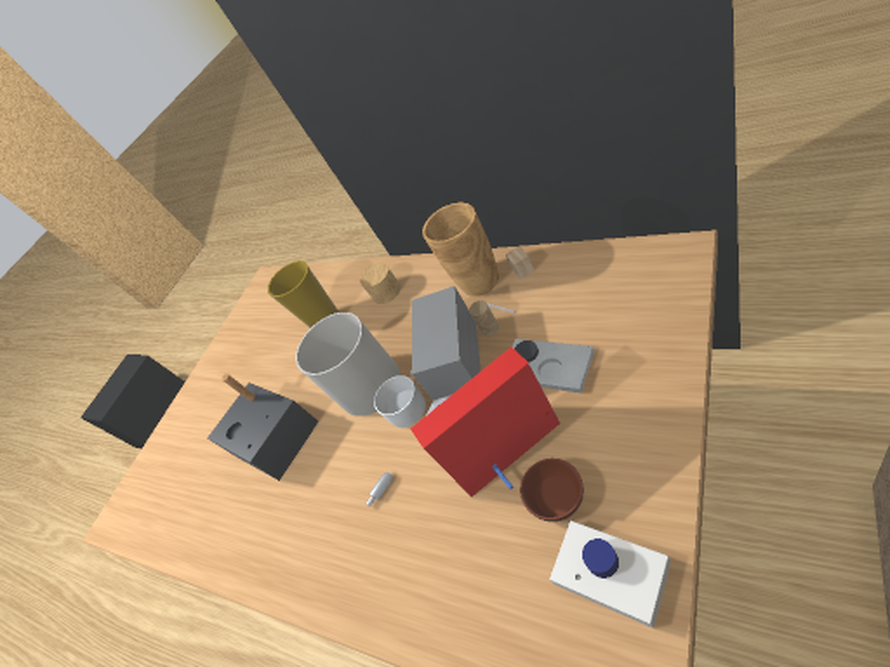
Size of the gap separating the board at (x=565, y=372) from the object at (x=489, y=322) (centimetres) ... 3.5
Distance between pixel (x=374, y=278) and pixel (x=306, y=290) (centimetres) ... 9.6
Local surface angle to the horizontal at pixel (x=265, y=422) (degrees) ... 1
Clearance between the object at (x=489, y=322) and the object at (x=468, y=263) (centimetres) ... 4.3
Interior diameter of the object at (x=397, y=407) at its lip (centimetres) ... 5.0
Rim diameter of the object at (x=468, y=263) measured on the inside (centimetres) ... 6.3
